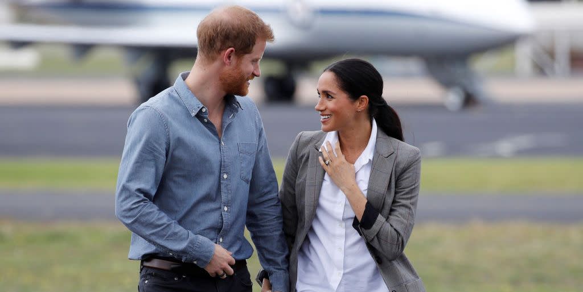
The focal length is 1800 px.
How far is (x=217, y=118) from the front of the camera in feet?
21.3

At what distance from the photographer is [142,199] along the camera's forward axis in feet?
19.6

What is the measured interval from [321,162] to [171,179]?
0.59 meters

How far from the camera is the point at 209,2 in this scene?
53.4 metres

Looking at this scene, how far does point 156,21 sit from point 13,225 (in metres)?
38.1

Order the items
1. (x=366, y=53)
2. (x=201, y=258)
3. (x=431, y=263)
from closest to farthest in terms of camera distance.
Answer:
(x=201, y=258)
(x=431, y=263)
(x=366, y=53)

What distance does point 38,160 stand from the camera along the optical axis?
103 feet

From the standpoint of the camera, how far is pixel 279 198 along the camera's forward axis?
695cm

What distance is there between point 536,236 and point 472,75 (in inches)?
1329

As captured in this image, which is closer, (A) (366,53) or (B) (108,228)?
(B) (108,228)

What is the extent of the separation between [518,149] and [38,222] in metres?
16.9

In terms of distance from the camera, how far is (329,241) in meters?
6.50

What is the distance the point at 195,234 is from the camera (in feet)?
20.5

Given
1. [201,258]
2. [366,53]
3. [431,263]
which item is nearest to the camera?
[201,258]

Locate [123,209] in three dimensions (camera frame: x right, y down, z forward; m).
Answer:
(-0.56, 0.21, 5.97)

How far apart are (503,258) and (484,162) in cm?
1537

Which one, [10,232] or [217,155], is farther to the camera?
[10,232]

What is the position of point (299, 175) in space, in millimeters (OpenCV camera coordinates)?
(31, 109, 6723)

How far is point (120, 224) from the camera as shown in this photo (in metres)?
18.5

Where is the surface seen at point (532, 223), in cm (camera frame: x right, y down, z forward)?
(247, 80, 1845)

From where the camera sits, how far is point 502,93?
2958 inches

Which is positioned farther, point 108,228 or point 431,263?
point 108,228

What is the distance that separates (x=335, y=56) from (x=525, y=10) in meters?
6.11
